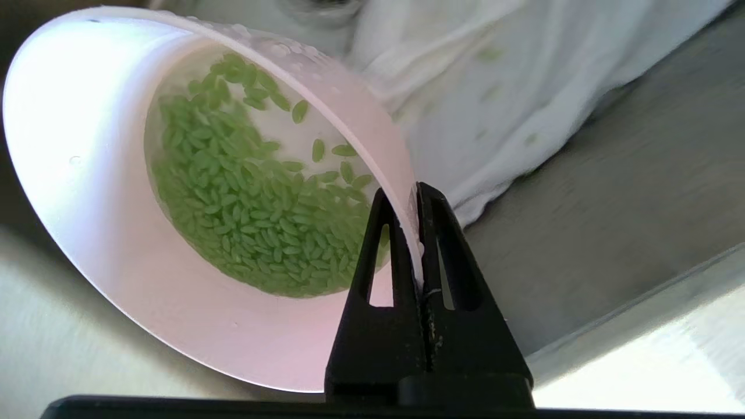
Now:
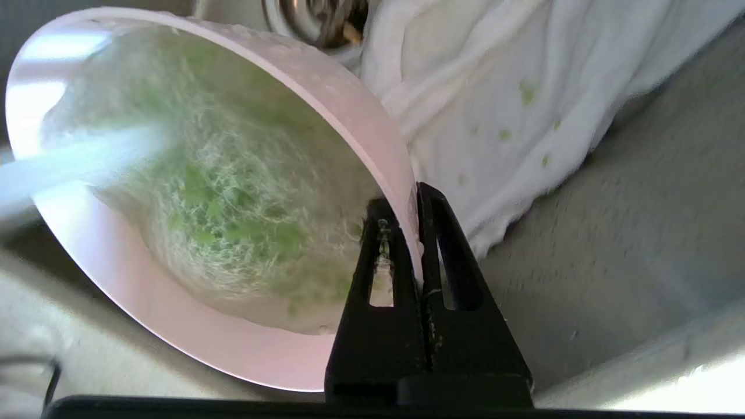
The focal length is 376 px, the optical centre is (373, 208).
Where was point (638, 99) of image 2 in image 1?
[617, 91]
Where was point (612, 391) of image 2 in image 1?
[611, 340]
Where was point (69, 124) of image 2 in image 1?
out of view
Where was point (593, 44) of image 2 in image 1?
[587, 30]
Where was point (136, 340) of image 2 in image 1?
[53, 288]
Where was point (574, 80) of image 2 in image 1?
[565, 62]
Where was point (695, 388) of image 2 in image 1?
[695, 329]
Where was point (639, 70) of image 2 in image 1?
[623, 62]
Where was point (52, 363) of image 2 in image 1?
out of view
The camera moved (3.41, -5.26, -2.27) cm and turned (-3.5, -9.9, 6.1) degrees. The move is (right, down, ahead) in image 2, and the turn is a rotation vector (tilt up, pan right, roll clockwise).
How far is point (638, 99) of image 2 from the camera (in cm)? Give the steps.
Same point in image 1: (617, 91)
Lens distortion: small
With the camera's turn undone = (617, 91) rotated by (3.5, 9.9, -6.1) degrees = (712, 13)
Shift in y = 13 − 99 = -86 px
Pixels from centre = 13 − 208 = -195 px
Depth = (focal length × move down − pixels from centre × move ahead) / shift = (376 × (-5.26) − (-195) × (-2.27)) / (-86) = (-1977.76 − 442.65) / (-86) = -2420.41 / (-86) = 28.1 cm
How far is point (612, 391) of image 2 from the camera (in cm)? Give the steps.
Same point in image 1: (611, 340)
Lens distortion: small
With the camera's turn undone = (611, 340) rotated by (3.5, 9.9, -6.1) degrees = (722, 299)
Shift in x = 722 − 612 = 110 px
Pixels from centre = 722 − 373 = 349 px
Depth = (focal length × move right − pixels from centre × move ahead) / shift = (376 × 3.41 − 349 × (-2.27)) / 110 = (1282.16 − (-792.23)) / 110 = 2074.39 / 110 = 18.9 cm
